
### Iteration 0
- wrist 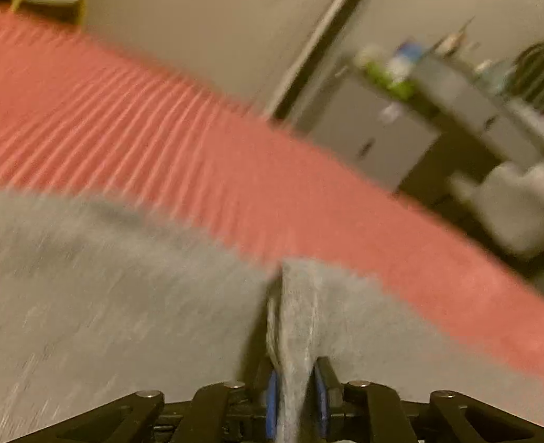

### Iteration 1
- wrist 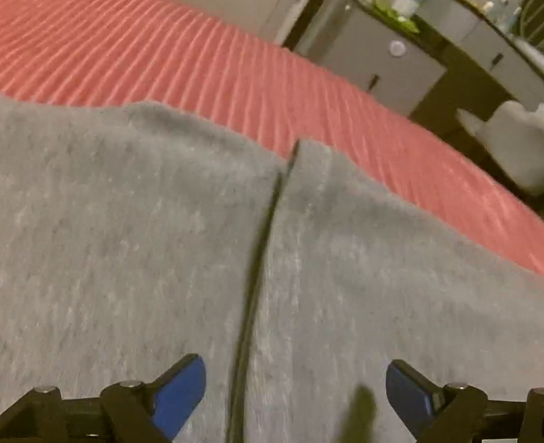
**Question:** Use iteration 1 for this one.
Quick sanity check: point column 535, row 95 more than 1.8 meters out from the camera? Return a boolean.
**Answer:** False


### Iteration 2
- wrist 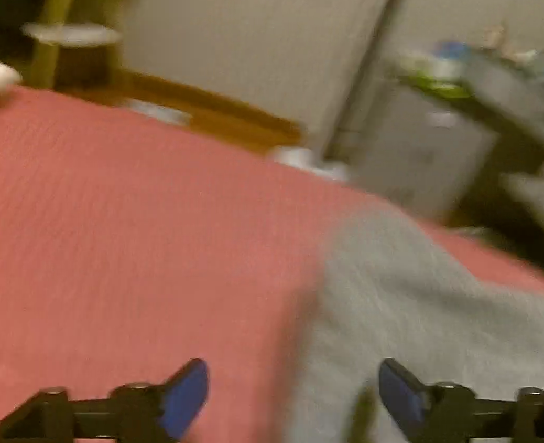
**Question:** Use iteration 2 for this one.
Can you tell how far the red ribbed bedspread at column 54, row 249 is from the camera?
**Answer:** It's about 0.27 meters away.

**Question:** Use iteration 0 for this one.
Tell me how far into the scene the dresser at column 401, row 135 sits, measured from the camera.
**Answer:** Close to 1.39 meters.

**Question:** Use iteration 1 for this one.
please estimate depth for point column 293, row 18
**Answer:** About 1.42 meters from the camera.

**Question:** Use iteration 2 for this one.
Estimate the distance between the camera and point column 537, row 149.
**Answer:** Roughly 1.27 meters.

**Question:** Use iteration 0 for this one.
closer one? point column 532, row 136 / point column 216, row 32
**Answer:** I'd say point column 532, row 136.

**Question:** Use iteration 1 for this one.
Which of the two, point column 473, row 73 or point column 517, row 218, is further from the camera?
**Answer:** Point column 473, row 73, it's more distant.

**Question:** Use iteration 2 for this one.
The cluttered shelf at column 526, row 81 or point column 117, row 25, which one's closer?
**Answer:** The cluttered shelf at column 526, row 81 is closest.

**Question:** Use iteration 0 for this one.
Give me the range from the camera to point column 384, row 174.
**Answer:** Looks like 1.48 meters.

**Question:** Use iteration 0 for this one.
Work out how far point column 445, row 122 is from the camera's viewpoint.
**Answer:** Estimated at 1.39 meters.

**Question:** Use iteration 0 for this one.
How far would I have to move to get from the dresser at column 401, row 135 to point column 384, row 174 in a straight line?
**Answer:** That's roughly 0.17 meters.

